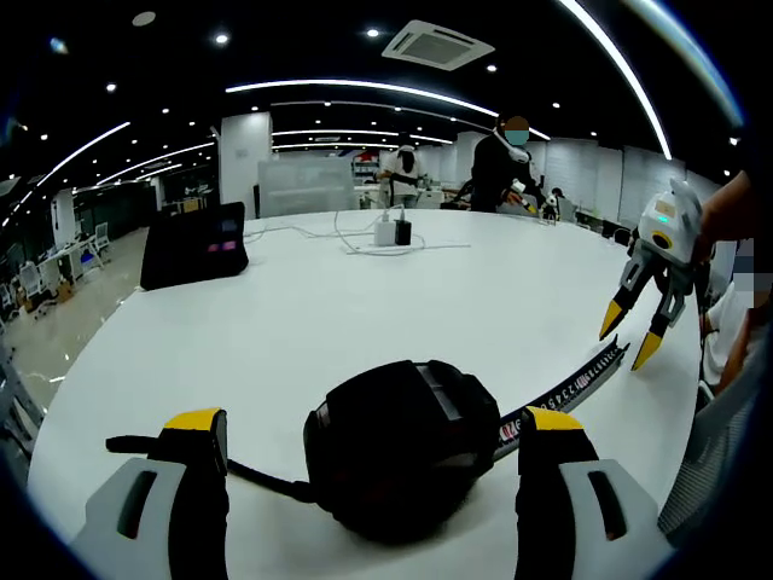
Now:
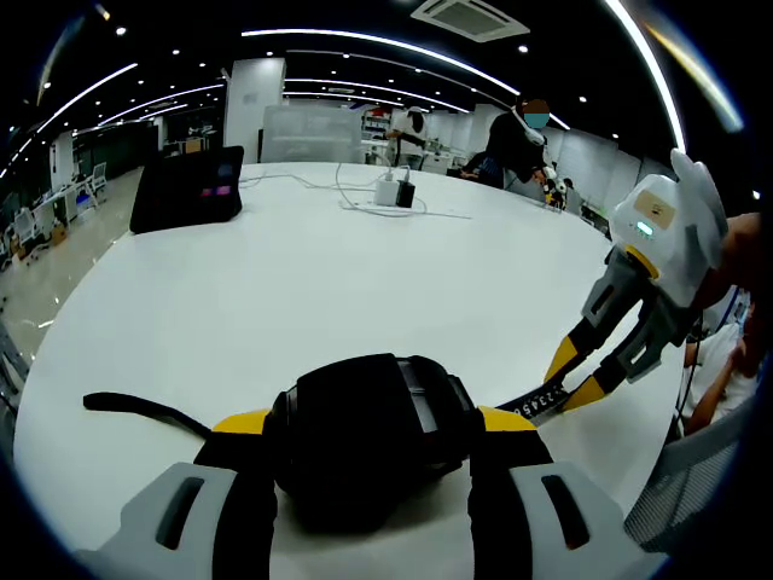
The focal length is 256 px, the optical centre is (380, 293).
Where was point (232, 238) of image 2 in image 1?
[241, 291]
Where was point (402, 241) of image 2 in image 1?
[406, 276]
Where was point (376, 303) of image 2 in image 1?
[388, 336]
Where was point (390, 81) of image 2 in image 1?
[373, 124]
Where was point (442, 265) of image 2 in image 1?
[447, 293]
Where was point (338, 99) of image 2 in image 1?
[326, 148]
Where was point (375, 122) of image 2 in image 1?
[364, 167]
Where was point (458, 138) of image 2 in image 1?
[446, 170]
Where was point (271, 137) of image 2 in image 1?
[267, 192]
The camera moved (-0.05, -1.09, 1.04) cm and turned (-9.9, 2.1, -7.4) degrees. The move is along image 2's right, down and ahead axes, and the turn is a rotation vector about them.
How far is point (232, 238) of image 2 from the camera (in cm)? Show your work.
Same point in image 1: (241, 291)
Lens distortion: too large to triangulate
Estimated depth ≈ 32.1 cm
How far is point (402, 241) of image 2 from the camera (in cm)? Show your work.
Same point in image 1: (406, 276)
Lens distortion: small
Without the rotation = (406, 276) rotated by (9.9, -2.1, 7.4) degrees = (402, 234)
Parallax in y = 234 − 241 = -7 px, too small to triangulate
Estimated depth ≈ 38.8 cm
